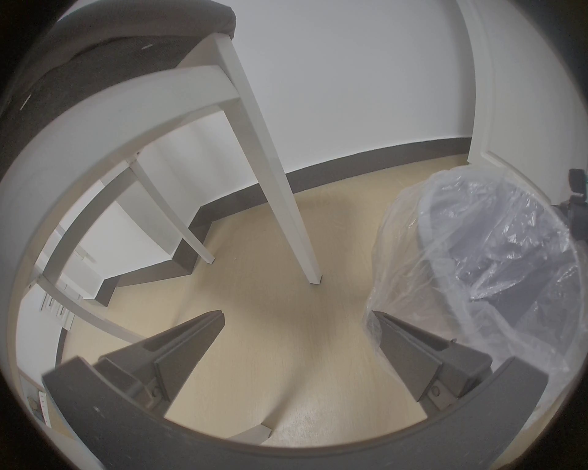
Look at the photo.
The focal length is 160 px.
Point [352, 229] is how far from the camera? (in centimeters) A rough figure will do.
42 cm

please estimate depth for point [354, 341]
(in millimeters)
243 mm

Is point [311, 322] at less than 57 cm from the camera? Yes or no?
yes

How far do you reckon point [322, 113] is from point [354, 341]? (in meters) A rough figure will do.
0.62 m

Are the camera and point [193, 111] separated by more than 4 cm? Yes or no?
yes

